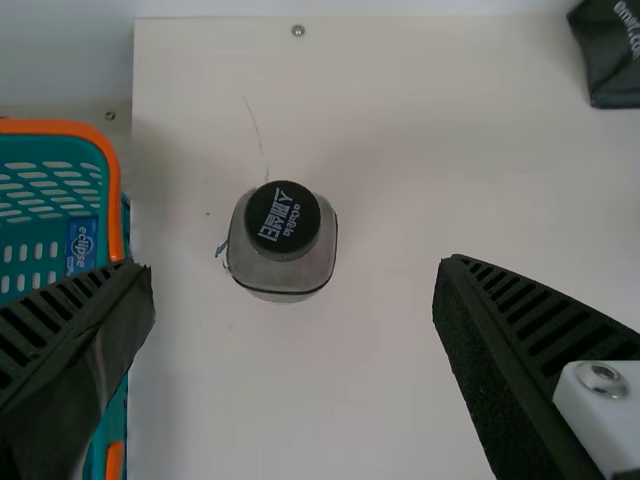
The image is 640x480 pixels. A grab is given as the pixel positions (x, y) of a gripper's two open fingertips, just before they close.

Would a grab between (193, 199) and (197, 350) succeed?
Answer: No

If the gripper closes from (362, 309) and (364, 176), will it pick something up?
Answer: No

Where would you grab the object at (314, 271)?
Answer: [[271, 170], [294, 312]]

